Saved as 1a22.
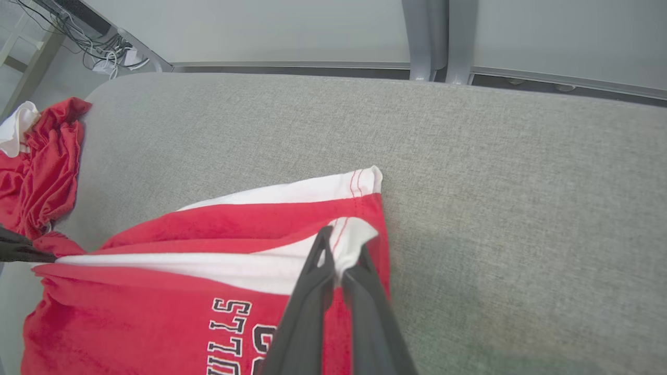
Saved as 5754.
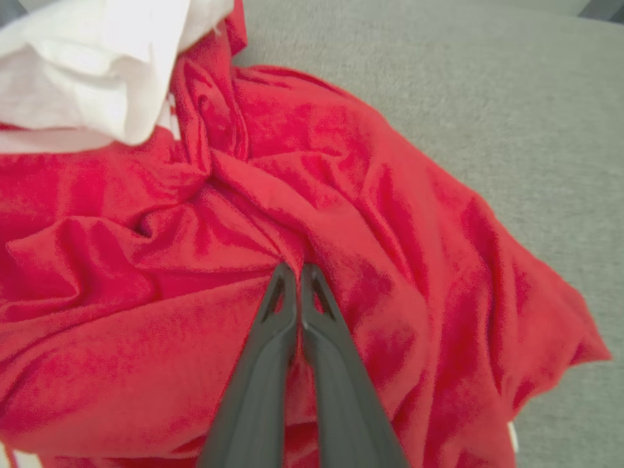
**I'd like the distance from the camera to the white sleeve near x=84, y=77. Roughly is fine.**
11 cm

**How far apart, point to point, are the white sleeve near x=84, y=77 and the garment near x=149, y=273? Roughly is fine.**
7 cm

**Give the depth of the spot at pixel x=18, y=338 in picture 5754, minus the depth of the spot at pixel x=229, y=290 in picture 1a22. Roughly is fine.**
-6 cm

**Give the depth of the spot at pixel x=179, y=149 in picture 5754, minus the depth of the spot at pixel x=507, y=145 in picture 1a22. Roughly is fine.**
-3 cm

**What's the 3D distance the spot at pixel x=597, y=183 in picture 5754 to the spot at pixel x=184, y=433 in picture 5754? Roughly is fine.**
21 cm

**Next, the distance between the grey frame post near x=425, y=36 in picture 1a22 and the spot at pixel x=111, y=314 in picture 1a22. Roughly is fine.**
54 cm

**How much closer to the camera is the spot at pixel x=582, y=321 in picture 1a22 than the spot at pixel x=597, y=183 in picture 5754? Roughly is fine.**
5 cm

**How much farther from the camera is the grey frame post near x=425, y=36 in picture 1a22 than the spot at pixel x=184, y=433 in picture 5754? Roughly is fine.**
33 cm

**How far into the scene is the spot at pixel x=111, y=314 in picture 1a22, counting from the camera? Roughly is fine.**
18 cm

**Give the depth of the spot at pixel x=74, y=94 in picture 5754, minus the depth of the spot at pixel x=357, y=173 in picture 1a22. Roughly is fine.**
-6 cm

